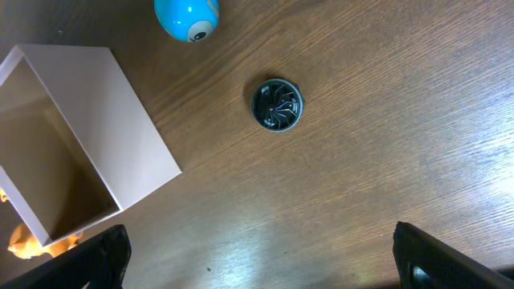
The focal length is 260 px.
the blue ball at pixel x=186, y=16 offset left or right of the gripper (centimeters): 6.2 left
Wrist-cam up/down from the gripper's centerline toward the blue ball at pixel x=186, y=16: up
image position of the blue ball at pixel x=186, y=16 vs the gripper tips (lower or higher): higher
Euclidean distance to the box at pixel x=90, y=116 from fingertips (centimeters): 25.5
